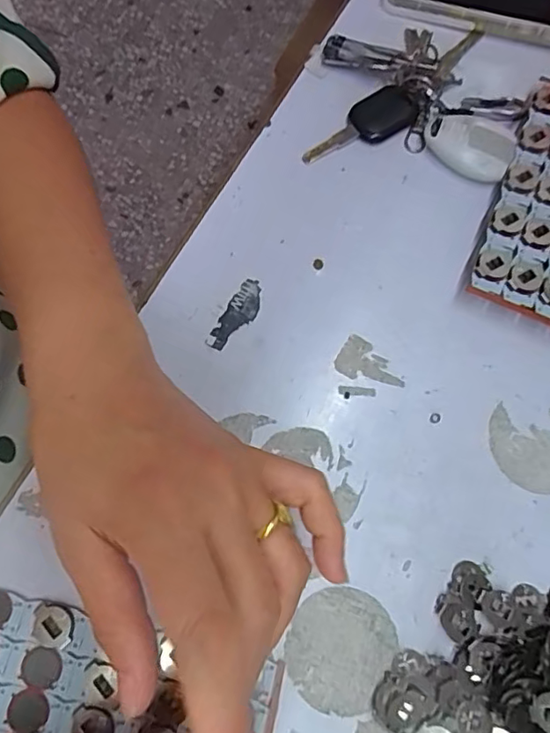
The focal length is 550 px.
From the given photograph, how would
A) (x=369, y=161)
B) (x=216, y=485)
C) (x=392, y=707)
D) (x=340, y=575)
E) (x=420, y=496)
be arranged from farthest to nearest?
(x=369, y=161) > (x=420, y=496) > (x=392, y=707) > (x=340, y=575) > (x=216, y=485)

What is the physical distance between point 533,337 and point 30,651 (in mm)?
302

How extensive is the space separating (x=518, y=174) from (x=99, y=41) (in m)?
1.288

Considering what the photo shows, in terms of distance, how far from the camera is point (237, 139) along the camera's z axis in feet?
4.020

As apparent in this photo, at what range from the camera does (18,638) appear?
24.9 cm

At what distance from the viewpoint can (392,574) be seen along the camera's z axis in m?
0.279

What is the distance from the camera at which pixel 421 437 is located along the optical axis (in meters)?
0.299

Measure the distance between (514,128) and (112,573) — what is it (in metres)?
0.328

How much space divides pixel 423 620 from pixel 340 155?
0.859ft

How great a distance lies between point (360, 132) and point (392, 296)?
10.5cm

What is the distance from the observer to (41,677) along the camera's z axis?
0.246 meters

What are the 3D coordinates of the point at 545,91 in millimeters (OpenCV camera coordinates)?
(161, -166, 343)

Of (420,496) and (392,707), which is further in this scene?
(420,496)

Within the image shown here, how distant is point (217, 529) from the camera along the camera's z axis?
18.1cm

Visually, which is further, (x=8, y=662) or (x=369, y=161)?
(x=369, y=161)

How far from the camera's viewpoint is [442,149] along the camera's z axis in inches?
13.27

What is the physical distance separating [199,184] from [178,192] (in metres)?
0.058

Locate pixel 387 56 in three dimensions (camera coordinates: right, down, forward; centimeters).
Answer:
(6.9, -19.3, 34.8)

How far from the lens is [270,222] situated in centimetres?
32.2

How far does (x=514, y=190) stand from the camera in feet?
1.055

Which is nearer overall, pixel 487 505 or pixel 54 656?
pixel 54 656

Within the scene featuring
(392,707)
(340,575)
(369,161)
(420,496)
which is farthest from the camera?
(369,161)

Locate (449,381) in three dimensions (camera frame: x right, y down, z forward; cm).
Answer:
(9.3, 0.8, 30.7)
